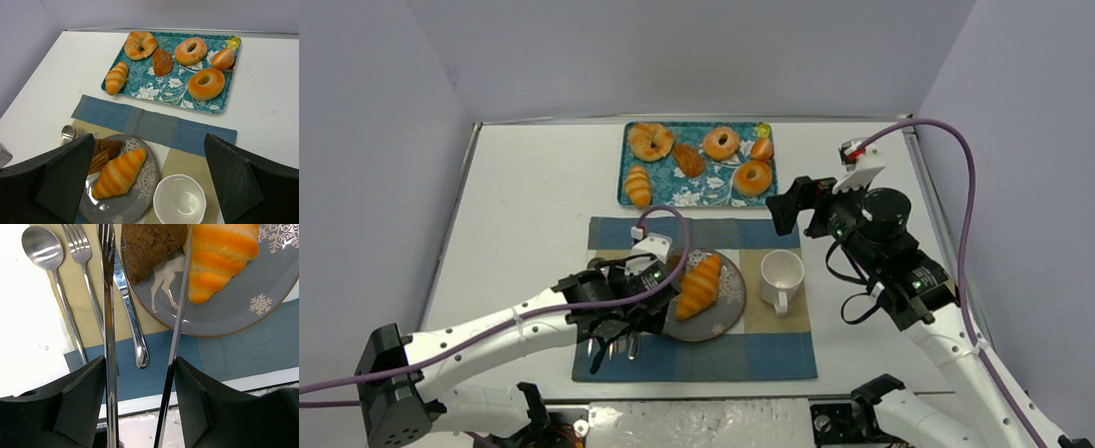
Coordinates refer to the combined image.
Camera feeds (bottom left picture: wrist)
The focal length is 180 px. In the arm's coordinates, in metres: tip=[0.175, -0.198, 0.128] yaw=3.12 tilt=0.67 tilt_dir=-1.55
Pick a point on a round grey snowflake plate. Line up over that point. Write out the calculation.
Round grey snowflake plate: at (243, 313)
Spot straight below the gripper: (146, 333)
Gap right in the image ≈ 0.124 m
Gap up in the image ≈ 0.032 m
Image right, in the arm's axes = (cos(yaw), sin(yaw)) = (cos(3.12), sin(3.12)) = (-1.000, 0.022)
Image up, in the arm's axes = (-sin(yaw), cos(yaw)) = (-0.022, -1.000)
Move = gap right · image right + gap up · image up = 0.124 · (-1.000, 0.022) + 0.032 · (-0.022, -1.000) = (-0.125, -0.029) m
Goal = tip + move = (0.175, -0.198) + (-0.125, -0.029) = (0.050, -0.227) m
Length of the move = √((-0.125)² + (-0.029)²) = 0.128 m
Lined up before the move (within 0.02 m)? 0.128 ≥ 0.02, so no
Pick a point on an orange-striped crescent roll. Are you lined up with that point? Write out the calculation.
Orange-striped crescent roll: at (219, 256)
Spot straight below the gripper: (146, 333)
Gap right in the image ≈ 0.077 m
Gap up in the image ≈ 0.092 m
Image right, in the arm's axes = (cos(yaw), sin(yaw)) = (cos(3.12), sin(3.12)) = (-1.000, 0.022)
Image up, in the arm's axes = (-sin(yaw), cos(yaw)) = (-0.022, -1.000)
Move = gap right · image right + gap up · image up = 0.077 · (-1.000, 0.022) + 0.092 · (-0.022, -1.000) = (-0.079, -0.090) m
Goal = tip + move = (0.175, -0.198) + (-0.079, -0.090) = (0.096, -0.288) m
Length of the move = √((-0.079)² + (-0.090)²) = 0.120 m
Lined up (within 0.02 m)? 0.120 ≥ 0.02, so no
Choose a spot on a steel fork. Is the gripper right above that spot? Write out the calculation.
Steel fork: at (79, 242)
Spot straight below the gripper: (146, 333)
Gap right in the image ≈ -0.087 m
Gap up in the image ≈ 0.120 m
Image right, in the arm's axes = (cos(yaw), sin(yaw)) = (cos(3.12), sin(3.12)) = (-1.000, 0.022)
Image up, in the arm's axes = (-sin(yaw), cos(yaw)) = (-0.022, -1.000)
Move = gap right · image right + gap up · image up = -0.087 · (-1.000, 0.022) + 0.120 · (-0.022, -1.000) = (0.084, -0.122) m
Goal = tip + move = (0.175, -0.198) + (0.084, -0.122) = (0.259, -0.320) m
Length of the move = √(0.084² + (-0.122)²) = 0.148 m
Lined up (within 0.02 m)? 0.148 ≥ 0.02, so no
